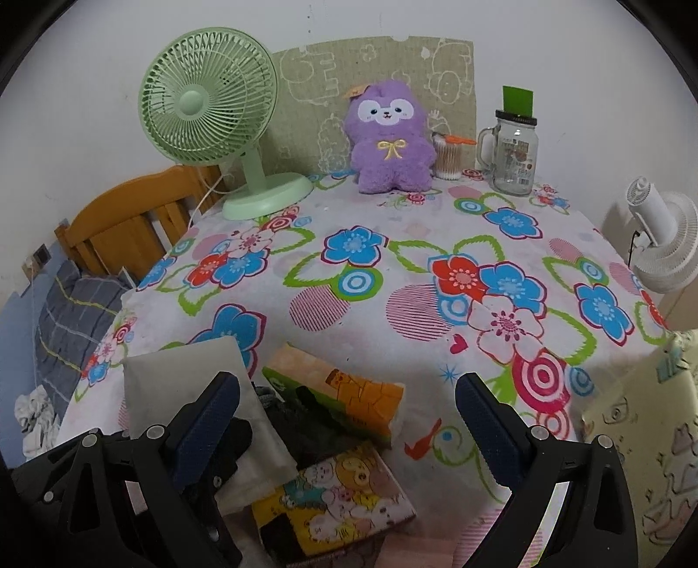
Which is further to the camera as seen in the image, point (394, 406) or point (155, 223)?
point (155, 223)

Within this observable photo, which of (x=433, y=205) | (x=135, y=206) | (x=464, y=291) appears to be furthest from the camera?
(x=135, y=206)

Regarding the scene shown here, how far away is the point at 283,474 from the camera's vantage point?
11.0cm

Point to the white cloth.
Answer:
(188,388)

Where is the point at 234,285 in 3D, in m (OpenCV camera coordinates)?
(-0.123, -0.015, 0.279)

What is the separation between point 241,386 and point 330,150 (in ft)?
1.660

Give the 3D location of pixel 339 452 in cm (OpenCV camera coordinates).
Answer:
(-0.5, 9.2, 14.4)

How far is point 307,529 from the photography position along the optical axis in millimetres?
92

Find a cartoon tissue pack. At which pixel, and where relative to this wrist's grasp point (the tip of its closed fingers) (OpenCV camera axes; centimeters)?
(336,498), offset (-0.6, 6.0, -2.5)

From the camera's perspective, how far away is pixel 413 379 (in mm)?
174

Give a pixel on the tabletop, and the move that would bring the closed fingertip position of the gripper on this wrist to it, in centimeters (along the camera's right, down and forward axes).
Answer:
[392, 271], offset (4.4, -6.4, 12.9)

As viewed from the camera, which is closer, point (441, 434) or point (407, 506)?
point (407, 506)

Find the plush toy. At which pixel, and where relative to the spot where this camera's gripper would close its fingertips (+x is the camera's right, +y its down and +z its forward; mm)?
(388, 140), offset (62, -280, 227)

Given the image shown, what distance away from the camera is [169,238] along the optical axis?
0.635m

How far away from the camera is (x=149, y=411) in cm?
9.1

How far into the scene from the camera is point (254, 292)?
0.264m

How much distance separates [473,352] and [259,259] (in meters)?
0.253

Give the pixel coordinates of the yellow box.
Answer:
[645,437]

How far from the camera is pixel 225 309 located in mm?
251

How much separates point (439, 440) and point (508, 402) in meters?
0.055

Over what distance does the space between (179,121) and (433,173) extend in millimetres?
430

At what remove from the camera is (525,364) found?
0.539ft
